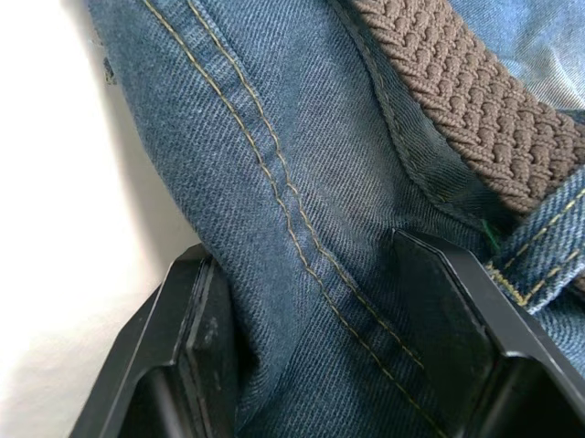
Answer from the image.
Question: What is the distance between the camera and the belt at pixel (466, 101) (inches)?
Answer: 3.3 inches

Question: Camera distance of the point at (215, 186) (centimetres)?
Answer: 6.5 centimetres

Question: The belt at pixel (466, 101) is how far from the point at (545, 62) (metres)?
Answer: 0.077 metres

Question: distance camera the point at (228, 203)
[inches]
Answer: 2.6 inches

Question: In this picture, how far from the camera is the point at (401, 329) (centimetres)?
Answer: 8.6 centimetres

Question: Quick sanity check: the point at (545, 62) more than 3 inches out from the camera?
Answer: yes

